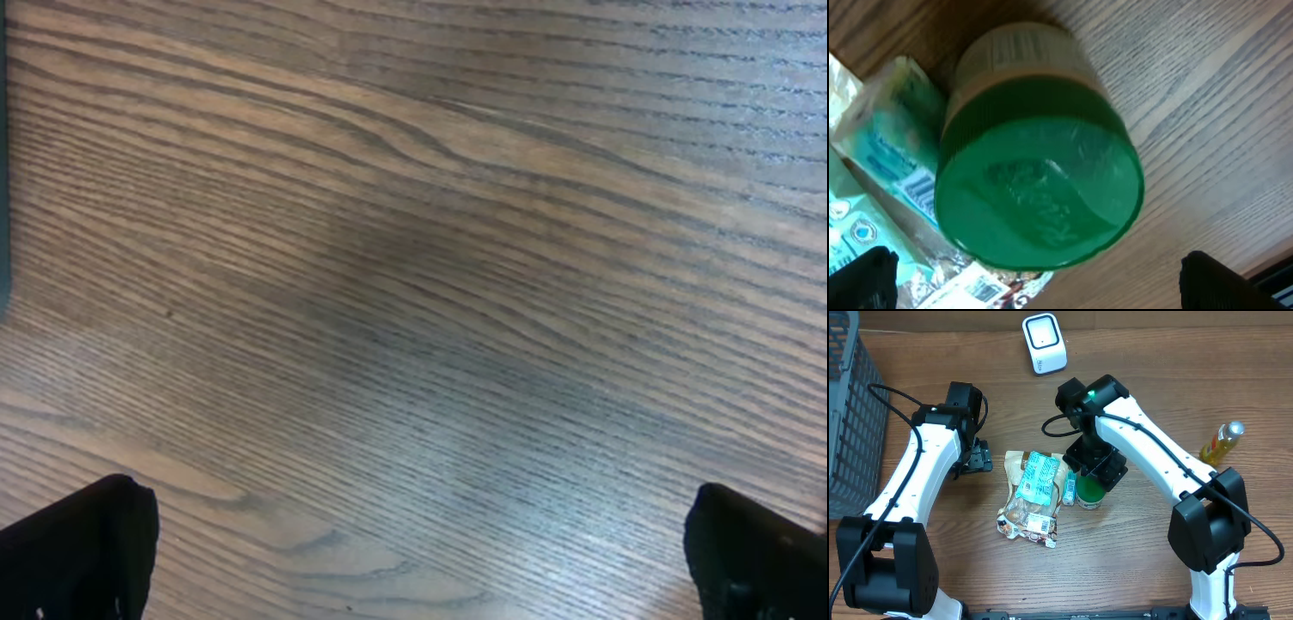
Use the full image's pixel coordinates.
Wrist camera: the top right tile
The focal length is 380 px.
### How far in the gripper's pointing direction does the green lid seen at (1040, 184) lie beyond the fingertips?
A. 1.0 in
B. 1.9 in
A

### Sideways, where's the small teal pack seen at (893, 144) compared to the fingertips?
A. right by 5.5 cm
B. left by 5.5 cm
B

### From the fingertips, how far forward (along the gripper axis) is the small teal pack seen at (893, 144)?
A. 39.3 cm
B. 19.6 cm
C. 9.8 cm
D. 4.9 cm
D

